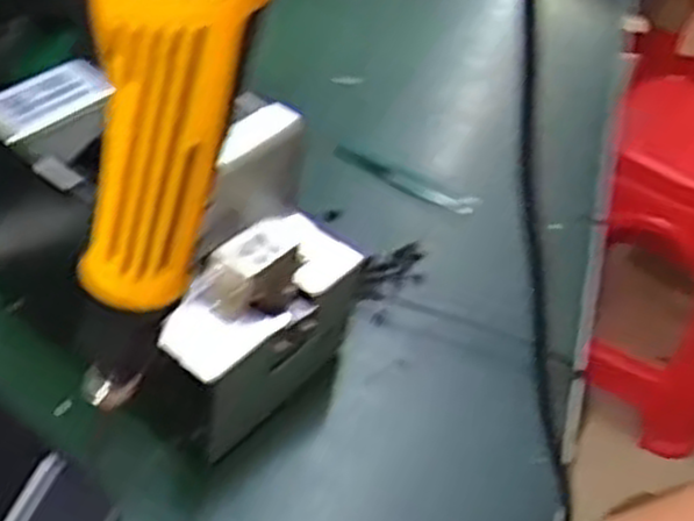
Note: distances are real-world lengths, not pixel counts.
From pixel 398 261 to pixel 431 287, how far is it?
3.3cm

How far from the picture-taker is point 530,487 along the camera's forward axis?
51.7cm

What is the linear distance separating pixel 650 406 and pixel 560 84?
0.556 m

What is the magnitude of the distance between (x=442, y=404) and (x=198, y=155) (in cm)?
33.1

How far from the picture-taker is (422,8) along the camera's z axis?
3.802 feet

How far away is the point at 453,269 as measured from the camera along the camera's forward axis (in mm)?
627

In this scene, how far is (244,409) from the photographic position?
19.08 inches

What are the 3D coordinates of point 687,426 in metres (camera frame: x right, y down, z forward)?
(0.544, 0.265, 1.494)

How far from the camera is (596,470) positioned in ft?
4.900

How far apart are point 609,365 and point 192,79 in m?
1.314

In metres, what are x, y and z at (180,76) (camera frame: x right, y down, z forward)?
(-0.043, -0.048, 0.237)

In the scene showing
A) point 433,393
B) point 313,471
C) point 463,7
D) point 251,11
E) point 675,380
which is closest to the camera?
point 251,11

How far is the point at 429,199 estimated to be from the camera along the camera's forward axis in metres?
0.690

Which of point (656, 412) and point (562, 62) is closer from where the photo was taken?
point (562, 62)

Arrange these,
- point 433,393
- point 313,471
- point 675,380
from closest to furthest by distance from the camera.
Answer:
point 313,471
point 433,393
point 675,380

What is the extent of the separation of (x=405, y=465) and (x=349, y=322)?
0.362 feet

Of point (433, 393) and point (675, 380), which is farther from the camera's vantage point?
point (675, 380)

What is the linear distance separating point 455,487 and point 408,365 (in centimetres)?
8.4

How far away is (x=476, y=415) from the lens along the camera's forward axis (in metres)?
0.549

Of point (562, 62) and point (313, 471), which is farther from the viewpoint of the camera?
point (562, 62)

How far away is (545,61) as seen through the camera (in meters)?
1.228

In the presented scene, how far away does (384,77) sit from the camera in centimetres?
122.7

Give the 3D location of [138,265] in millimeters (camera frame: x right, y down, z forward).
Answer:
(-63, 2, 277)
